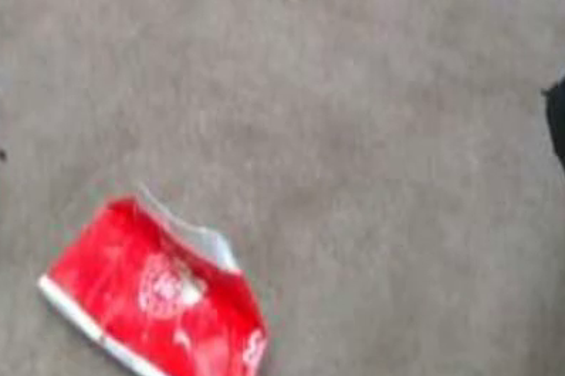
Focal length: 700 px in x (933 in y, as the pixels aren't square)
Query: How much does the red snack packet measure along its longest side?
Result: The estimate for the length of the red snack packet is 15.0 centimeters.
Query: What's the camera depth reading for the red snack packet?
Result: The distance from the camera to the red snack packet is 49.2 centimeters.
